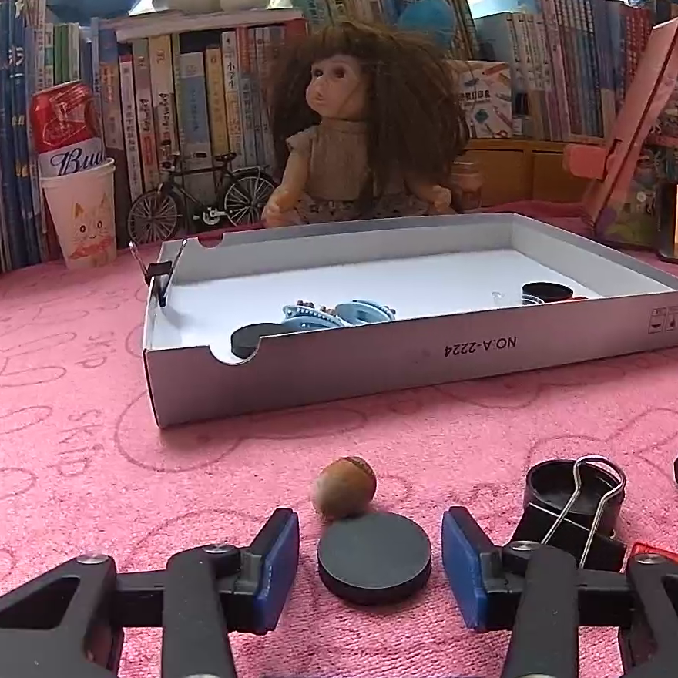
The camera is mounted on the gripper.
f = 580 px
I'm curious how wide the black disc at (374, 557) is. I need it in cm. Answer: Approx. 3.2 cm.
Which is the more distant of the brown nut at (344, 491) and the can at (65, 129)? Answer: The can.
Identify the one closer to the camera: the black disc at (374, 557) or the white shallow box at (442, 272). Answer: The black disc.
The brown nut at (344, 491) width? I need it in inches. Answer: Approx. 0.8 in.
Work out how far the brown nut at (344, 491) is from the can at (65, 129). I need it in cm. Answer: Approx. 45.9 cm.
